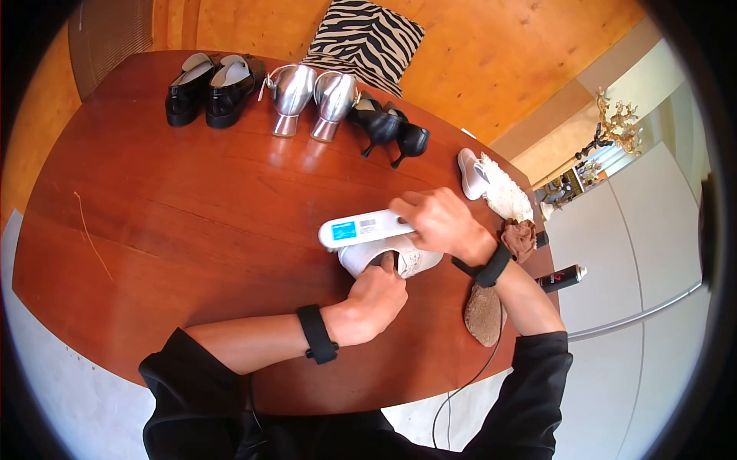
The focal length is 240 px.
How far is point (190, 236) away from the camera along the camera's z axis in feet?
0.865

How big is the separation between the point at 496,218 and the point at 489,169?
7.16 inches

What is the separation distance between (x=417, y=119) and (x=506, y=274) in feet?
1.651

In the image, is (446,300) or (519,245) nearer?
(446,300)

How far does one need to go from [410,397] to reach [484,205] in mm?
506

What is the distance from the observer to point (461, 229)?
0.848 ft

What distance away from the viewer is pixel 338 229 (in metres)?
0.292

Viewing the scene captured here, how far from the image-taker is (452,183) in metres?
0.542

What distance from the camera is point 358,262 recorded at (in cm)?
30.0

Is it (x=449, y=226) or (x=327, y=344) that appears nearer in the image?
(x=327, y=344)

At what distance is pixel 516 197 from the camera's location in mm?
685

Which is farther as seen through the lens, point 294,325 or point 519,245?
point 519,245

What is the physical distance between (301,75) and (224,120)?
167 mm

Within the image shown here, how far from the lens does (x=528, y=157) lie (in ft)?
4.712

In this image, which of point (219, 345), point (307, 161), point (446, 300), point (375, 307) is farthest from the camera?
point (307, 161)

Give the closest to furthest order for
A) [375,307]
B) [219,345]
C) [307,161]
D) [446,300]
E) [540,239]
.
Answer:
[219,345] < [375,307] < [446,300] < [307,161] < [540,239]

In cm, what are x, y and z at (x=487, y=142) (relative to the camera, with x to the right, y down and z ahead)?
(104.9, -72.5, 158.7)

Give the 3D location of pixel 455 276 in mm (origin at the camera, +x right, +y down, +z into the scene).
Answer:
(180, 82, 403)

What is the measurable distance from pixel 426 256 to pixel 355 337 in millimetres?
185

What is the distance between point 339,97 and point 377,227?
0.735ft

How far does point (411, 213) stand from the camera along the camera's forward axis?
0.869 feet

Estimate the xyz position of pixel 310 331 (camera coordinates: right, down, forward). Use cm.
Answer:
(-4.5, 9.5, 20.8)

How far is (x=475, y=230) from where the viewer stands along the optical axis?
0.259 metres
